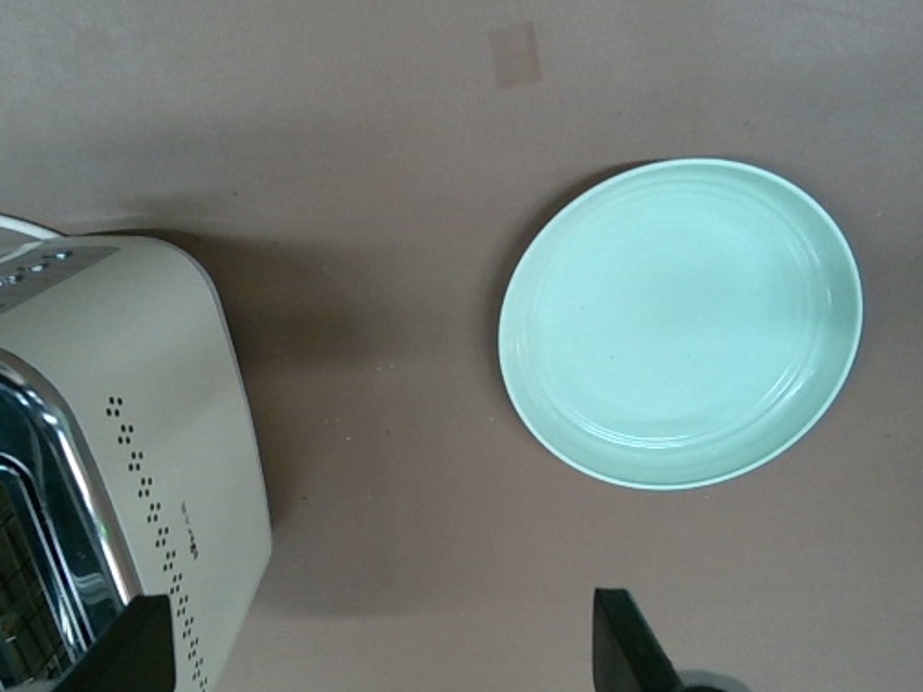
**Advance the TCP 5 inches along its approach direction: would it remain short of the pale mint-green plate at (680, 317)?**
yes

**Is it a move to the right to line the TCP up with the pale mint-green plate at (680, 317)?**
yes

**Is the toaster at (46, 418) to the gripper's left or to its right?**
left

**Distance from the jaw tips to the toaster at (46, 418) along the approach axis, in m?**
0.096

